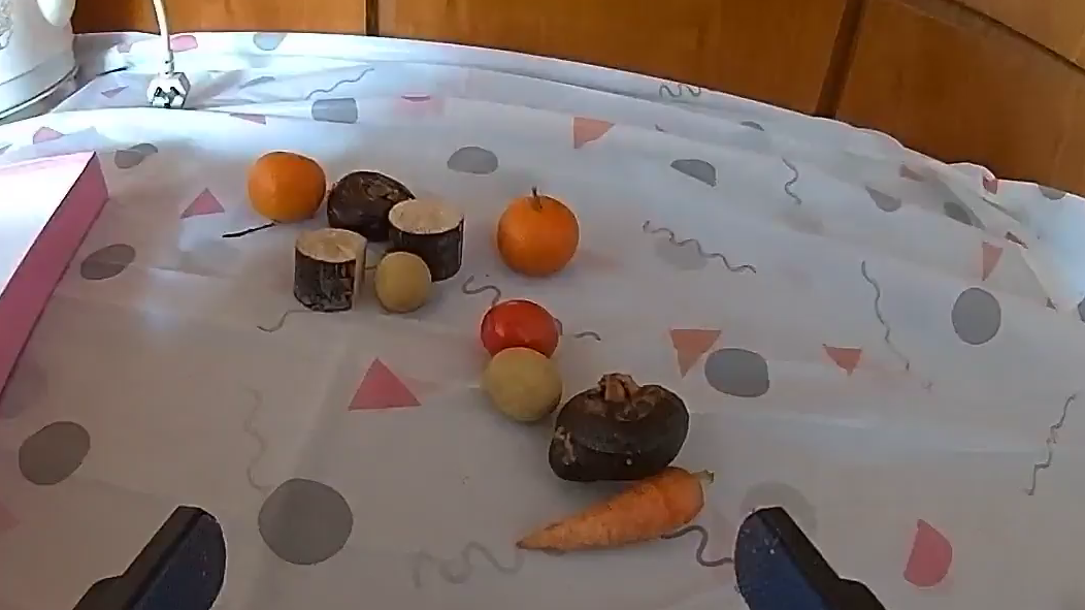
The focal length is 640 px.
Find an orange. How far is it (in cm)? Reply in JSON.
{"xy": [283, 183], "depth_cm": 30.3}
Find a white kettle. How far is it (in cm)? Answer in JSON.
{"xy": [2, 6], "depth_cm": 36.8}
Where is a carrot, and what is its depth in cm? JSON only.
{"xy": [660, 505], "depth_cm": 19.2}
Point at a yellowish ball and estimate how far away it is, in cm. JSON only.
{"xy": [523, 384], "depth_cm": 22.8}
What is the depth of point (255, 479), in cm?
20.2
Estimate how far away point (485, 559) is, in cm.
19.0
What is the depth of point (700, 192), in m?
0.362
